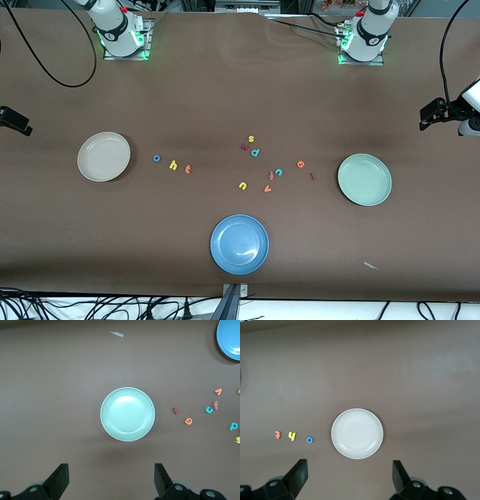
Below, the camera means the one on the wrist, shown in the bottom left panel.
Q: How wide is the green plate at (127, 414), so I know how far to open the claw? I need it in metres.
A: approximately 0.197 metres
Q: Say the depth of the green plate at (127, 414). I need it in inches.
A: approximately 21.5 inches
